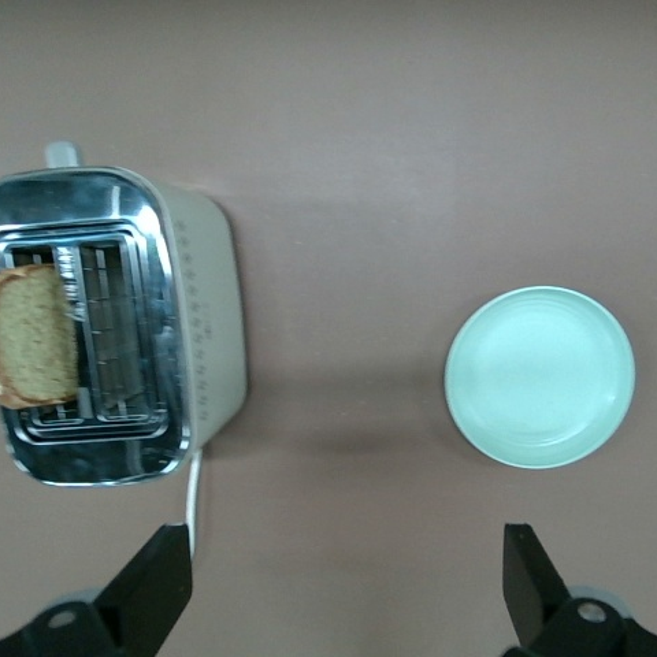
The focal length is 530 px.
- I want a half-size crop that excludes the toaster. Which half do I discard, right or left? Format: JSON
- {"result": "left"}
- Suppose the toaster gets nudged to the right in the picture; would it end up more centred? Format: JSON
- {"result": "yes"}
